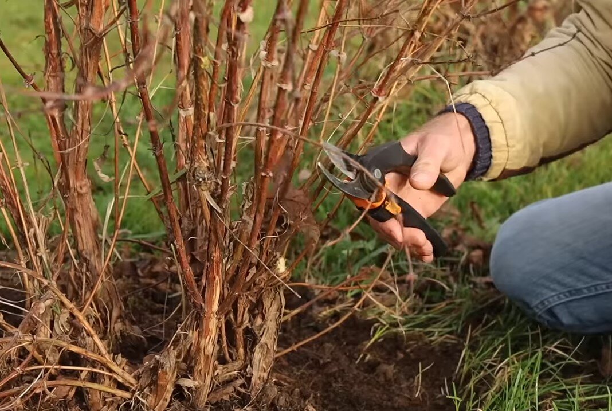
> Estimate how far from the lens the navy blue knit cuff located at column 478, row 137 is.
It's roughly 1.270 m from the lens.
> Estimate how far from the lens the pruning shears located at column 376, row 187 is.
It's roughly 1.089 m from the lens.
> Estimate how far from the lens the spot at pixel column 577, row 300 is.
It's roughly 1.429 m from the lens.
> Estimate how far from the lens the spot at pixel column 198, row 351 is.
It's roughly 1.147 m from the lens.
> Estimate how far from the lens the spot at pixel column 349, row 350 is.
It's roughly 1.382 m from the lens.
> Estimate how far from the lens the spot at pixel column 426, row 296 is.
It's roughly 1.509 m from the lens.
